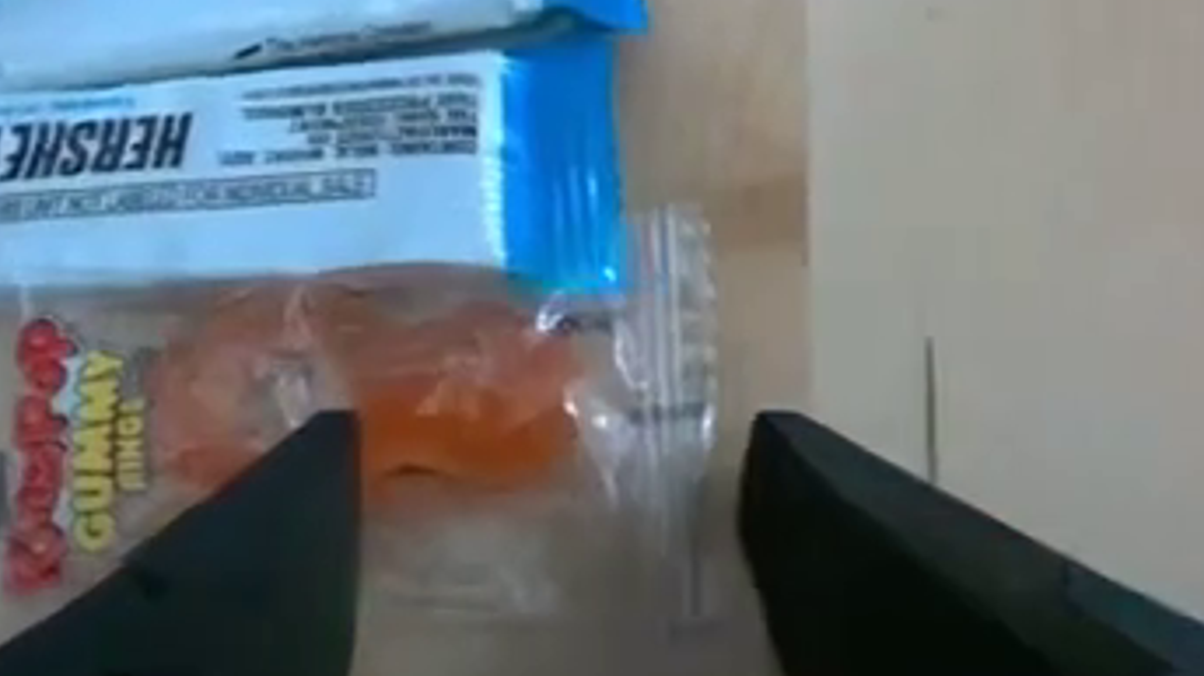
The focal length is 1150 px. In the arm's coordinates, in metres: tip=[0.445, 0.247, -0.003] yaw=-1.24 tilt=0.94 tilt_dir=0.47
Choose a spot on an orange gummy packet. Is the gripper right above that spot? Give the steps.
Orange gummy packet: at (414, 422)
Where the gripper would land: (595, 488)
Gap right in the image ≈ -0.017 m
Gap up in the image ≈ 0.007 m
Image right, in the arm's axes = (cos(yaw), sin(yaw)) = (cos(-1.24), sin(-1.24)) = (0.325, -0.946)
Image up, in the arm's axes = (-sin(yaw), cos(yaw)) = (0.946, 0.325)
Move = gap right × image right + gap up × image up = -0.017 × (0.325, -0.946) + 0.007 × (0.946, 0.325) = (0.001, 0.018) m
Target = tip + move = (0.445, 0.247) + (0.001, 0.018) = (0.446, 0.265) m
Length of the move = √(0.001² + 0.018²) = 0.018 m
Lined up (within 0.02 m)? 0.018 < 0.02, so yes
